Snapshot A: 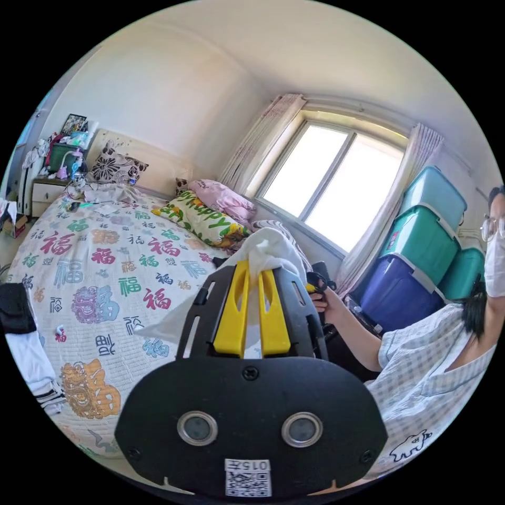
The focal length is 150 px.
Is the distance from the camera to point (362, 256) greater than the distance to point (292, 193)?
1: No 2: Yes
1
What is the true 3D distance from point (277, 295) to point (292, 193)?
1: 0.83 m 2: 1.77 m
2
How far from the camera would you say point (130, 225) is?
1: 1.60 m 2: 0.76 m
2
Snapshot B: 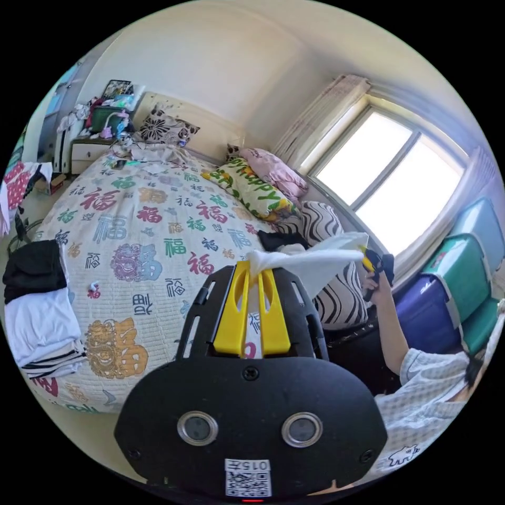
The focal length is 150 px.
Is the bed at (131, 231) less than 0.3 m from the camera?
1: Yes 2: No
2
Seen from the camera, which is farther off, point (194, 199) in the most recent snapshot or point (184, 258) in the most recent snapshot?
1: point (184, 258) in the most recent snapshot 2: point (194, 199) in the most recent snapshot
2
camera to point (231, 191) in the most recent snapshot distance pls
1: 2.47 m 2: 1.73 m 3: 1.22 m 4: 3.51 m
3
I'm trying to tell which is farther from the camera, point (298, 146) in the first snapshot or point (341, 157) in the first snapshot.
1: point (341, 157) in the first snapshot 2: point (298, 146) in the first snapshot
2
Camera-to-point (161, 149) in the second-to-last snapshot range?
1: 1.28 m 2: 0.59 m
1
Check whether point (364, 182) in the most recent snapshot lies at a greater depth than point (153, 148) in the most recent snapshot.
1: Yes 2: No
1
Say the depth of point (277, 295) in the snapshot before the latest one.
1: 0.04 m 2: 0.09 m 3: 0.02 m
2
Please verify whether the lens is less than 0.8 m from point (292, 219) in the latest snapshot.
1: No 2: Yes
1
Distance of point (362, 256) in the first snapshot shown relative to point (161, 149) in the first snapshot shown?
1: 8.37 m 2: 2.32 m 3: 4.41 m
2
